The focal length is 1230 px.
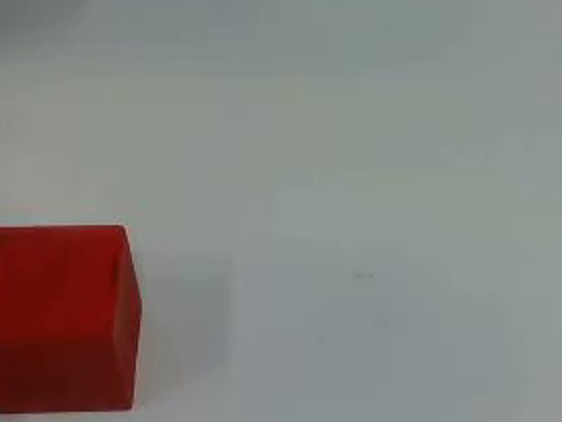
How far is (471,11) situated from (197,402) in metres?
0.245

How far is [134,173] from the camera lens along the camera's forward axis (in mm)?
525

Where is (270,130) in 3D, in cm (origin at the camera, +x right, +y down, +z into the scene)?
(-0.4, -3.5, 53.7)

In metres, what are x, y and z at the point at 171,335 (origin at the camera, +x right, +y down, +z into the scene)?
(-0.041, 0.047, 0.468)

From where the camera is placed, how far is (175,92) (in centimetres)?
55.7

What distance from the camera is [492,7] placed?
0.585 metres

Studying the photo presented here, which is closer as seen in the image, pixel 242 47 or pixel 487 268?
pixel 487 268

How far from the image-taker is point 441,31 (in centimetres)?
57.5

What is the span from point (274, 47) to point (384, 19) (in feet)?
0.180

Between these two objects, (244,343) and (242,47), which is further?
(242,47)

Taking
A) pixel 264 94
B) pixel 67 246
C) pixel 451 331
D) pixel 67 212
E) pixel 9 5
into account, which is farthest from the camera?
pixel 9 5

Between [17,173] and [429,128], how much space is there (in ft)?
0.578

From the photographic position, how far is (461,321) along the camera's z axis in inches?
18.30

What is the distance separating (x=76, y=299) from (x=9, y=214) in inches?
4.35

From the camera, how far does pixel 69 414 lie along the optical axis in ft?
1.464

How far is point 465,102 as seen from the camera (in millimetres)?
544

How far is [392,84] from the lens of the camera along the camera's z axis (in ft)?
1.817
